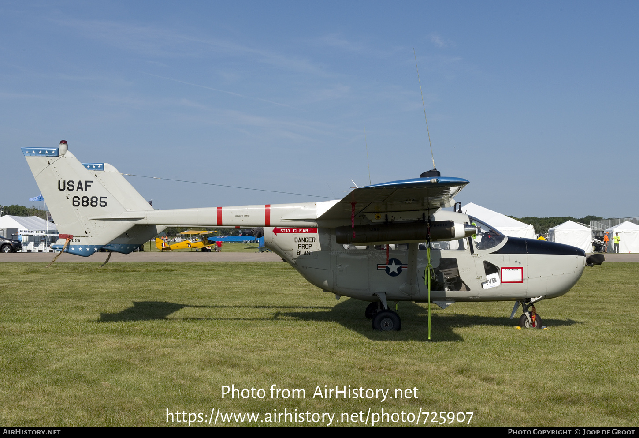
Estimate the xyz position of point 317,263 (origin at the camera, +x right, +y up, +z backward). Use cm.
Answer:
(-5, -94, -997)

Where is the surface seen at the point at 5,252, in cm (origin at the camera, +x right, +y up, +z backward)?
(-2940, -317, -4356)

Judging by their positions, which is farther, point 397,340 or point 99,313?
point 99,313

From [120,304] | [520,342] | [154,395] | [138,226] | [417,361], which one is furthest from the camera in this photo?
[120,304]

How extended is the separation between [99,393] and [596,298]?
14509 mm

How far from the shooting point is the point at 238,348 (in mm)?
7906

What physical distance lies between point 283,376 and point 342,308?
620 cm

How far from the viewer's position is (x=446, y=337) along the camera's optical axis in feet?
29.1

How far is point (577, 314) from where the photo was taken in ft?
38.3

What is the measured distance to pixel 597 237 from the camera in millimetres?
56062

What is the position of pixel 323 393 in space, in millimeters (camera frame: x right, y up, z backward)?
(52, -2147, -5746)

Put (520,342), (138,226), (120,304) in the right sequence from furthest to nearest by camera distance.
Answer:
1. (120,304)
2. (138,226)
3. (520,342)

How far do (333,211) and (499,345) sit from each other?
12.6 ft

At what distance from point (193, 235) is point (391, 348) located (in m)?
51.5

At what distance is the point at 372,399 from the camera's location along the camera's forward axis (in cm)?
552

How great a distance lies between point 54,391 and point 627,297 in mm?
16153

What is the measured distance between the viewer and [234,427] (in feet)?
15.7

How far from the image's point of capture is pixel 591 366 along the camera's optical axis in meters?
6.89

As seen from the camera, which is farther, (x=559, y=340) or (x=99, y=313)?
(x=99, y=313)

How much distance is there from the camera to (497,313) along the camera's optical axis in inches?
472

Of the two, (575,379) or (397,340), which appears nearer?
(575,379)

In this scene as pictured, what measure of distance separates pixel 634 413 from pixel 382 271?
204 inches

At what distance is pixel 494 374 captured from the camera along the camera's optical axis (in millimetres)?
6480
